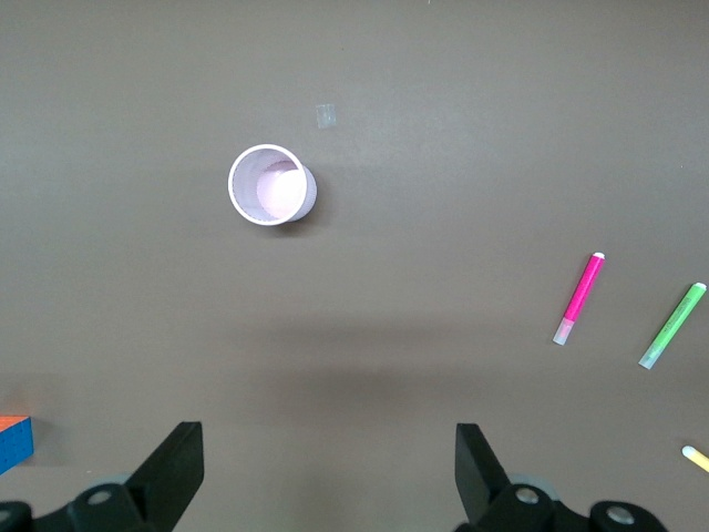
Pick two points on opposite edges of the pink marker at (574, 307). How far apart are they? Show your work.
True size ~ 13.1 cm
Endpoints: (558, 342), (600, 253)
Size in the image = sqrt((600 - 558)**2 + (342 - 253)**2) = 98 px
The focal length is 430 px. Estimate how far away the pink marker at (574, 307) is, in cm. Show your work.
Depth = focal length * true size / size in the image = 430 * 13.1 / 98 = 57.5 cm
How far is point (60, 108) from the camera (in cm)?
56.8
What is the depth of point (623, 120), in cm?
53.6
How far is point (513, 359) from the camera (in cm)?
59.2
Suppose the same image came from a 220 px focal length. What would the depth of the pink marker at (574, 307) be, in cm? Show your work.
Depth = focal length * true size / size in the image = 220 * 13.1 / 98 = 29.4 cm
